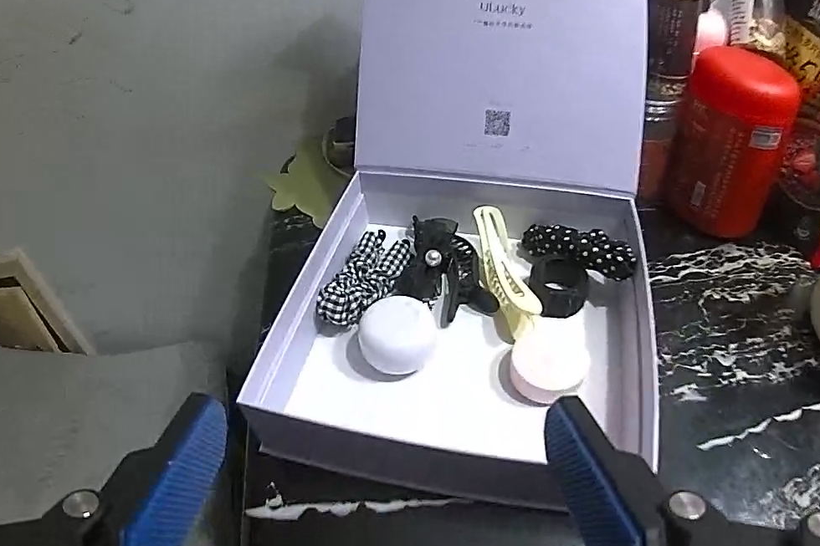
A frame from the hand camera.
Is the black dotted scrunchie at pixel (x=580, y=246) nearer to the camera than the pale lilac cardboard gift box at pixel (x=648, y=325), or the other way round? pale lilac cardboard gift box
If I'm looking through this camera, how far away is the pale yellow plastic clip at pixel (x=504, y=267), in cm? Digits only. 36.9
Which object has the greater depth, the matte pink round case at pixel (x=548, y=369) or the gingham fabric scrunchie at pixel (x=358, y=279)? gingham fabric scrunchie
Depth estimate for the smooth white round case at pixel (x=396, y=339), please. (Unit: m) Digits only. 0.318
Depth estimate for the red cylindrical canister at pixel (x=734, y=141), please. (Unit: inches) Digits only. 13.3
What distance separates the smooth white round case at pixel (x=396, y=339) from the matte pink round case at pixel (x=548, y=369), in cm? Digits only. 9.7
